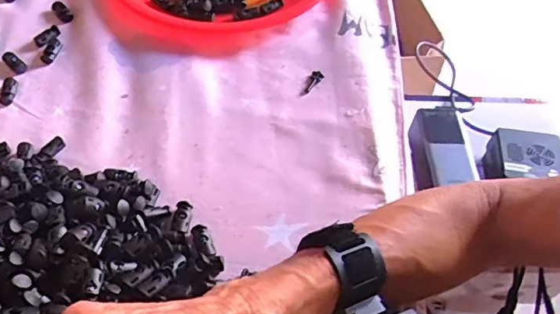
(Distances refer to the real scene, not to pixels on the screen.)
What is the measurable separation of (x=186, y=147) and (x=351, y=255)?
0.190m

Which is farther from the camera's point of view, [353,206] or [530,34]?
[530,34]

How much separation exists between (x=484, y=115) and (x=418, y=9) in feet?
1.768

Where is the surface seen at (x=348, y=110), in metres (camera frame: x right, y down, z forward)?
(0.062, -0.043, 0.468)

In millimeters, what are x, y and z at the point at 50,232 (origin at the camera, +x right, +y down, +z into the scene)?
(-157, 52, 337)

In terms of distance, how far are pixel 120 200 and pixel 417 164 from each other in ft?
1.203

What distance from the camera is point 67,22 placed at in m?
0.523

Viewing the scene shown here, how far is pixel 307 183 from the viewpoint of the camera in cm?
42.4

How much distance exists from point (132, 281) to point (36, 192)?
0.114 metres

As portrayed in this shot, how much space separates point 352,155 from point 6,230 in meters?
0.277

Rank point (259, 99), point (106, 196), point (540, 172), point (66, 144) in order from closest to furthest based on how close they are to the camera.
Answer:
1. point (106, 196)
2. point (66, 144)
3. point (259, 99)
4. point (540, 172)

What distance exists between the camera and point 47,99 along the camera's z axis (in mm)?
462

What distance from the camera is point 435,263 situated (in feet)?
1.132

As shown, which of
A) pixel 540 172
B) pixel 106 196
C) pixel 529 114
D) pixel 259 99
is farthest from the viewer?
pixel 529 114

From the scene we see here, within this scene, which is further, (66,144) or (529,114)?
(529,114)

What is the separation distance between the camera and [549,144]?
60.3cm

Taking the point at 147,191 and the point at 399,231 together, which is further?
the point at 147,191

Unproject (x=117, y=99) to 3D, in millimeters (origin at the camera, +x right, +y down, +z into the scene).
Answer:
(-152, -54, 464)

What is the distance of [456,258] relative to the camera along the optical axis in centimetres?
35.5

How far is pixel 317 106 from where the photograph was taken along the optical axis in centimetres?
47.5

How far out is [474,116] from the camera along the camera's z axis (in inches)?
26.02

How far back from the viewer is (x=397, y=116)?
0.488 m

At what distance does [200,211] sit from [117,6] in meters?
0.255
